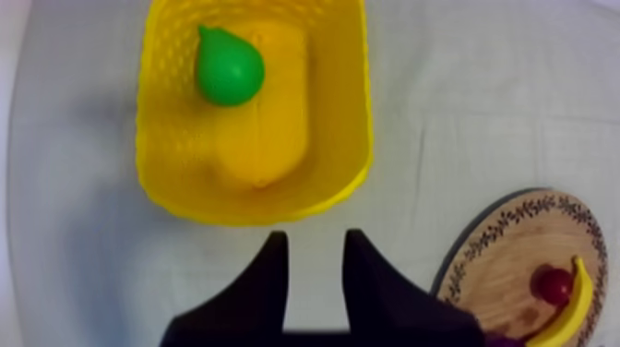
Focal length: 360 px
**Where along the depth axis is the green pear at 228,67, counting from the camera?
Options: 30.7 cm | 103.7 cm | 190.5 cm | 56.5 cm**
30.7 cm

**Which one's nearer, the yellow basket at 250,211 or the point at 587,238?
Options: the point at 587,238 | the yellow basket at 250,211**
the yellow basket at 250,211

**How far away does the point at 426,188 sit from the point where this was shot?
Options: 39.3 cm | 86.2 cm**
39.3 cm

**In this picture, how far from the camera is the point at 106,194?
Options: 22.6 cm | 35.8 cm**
35.8 cm

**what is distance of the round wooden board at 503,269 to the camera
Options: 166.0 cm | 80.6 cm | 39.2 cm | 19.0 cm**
39.2 cm

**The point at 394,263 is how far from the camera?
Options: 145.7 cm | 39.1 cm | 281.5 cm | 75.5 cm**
39.1 cm

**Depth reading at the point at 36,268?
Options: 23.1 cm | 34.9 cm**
34.9 cm

